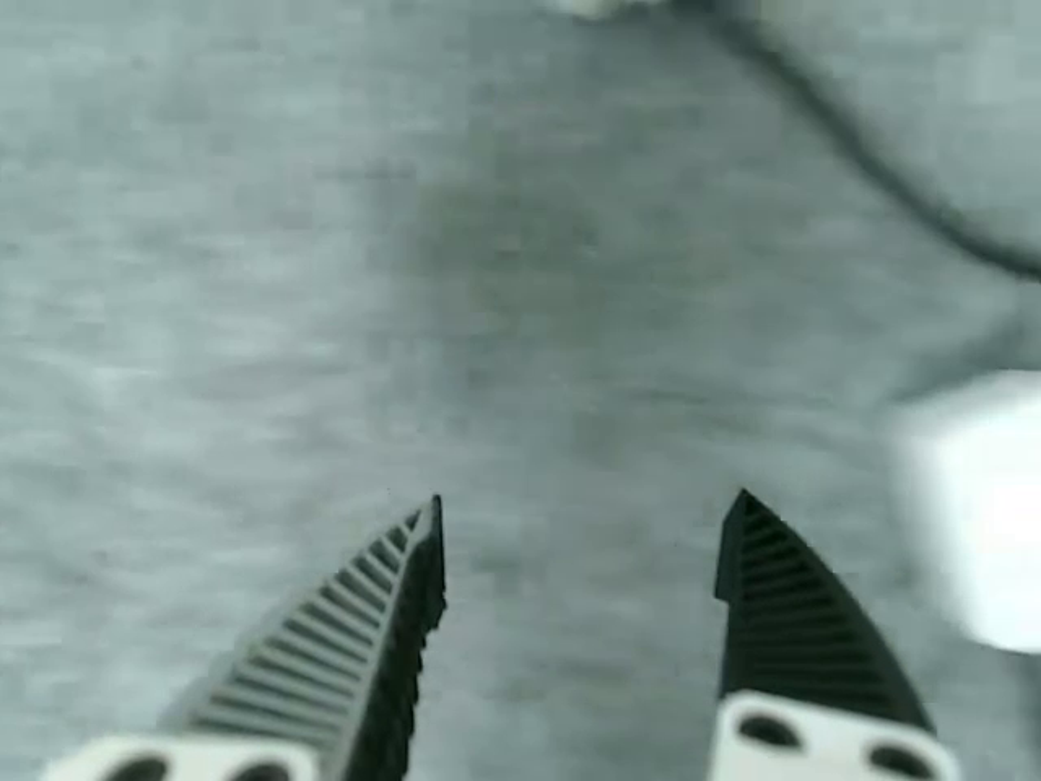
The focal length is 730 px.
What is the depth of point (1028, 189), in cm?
14.7
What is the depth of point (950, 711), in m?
0.17
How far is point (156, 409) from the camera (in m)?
0.15
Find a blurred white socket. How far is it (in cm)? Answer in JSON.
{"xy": [978, 505], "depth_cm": 14.9}
